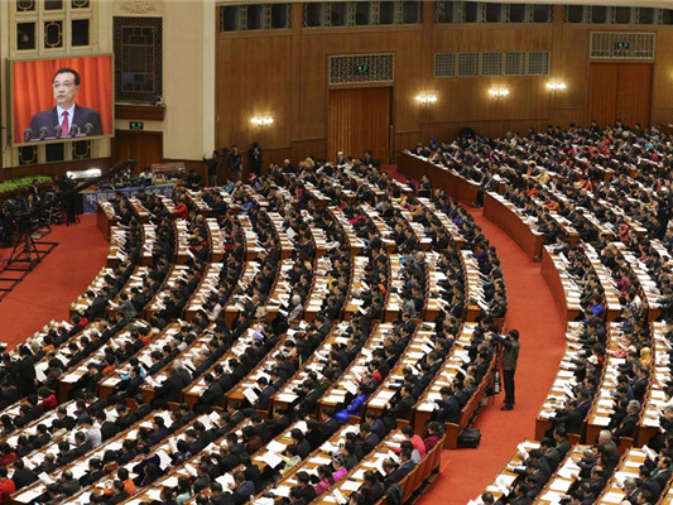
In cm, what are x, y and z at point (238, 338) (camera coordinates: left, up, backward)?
(161, -141, -2315)

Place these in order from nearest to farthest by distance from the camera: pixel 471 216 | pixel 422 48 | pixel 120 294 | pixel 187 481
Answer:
pixel 187 481
pixel 120 294
pixel 471 216
pixel 422 48

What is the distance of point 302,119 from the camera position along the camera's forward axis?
3907 centimetres

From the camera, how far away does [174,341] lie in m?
22.8

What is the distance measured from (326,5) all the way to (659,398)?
71.3 feet

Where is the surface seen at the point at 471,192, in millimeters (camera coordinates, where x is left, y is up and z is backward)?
(-3341, 1483, -34984)

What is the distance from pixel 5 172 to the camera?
35.3m

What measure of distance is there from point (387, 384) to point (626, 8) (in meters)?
25.6

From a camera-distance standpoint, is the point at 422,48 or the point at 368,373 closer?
the point at 368,373

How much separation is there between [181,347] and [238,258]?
6.14 m

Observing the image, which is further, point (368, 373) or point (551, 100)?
point (551, 100)

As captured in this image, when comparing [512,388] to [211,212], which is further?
[211,212]

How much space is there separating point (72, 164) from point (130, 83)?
262 centimetres

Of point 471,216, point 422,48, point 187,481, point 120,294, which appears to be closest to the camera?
point 187,481

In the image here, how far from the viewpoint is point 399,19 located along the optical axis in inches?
1583

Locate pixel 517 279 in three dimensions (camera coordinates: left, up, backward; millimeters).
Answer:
(-3584, -539, -28076)

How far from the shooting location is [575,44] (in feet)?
141

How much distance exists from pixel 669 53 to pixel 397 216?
632 inches

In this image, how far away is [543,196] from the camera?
32446mm

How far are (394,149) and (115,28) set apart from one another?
9013 mm

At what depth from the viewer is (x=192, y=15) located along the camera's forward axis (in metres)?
36.1

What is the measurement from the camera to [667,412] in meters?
18.2

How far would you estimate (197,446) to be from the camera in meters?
18.3
